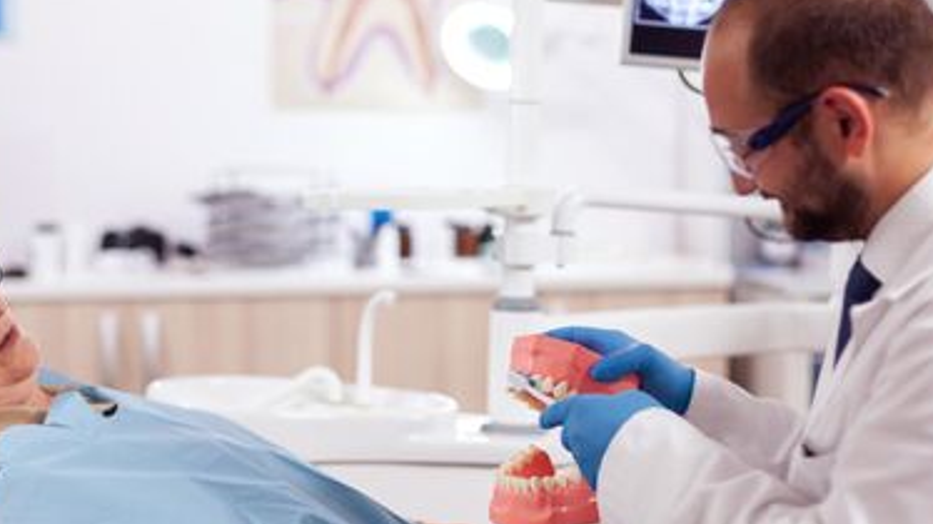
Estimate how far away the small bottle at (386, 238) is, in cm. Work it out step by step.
Opposite edges: (385, 209), (388, 274)
True span ≈ 15.8 cm
Apparent span = √((388 - 385)² + (274 - 209)²) = 65 px
Focal length ≈ 1570 px
Depth = focal length × true span / apparent span = 1570 × 15.8 / 65 = 381.6 cm
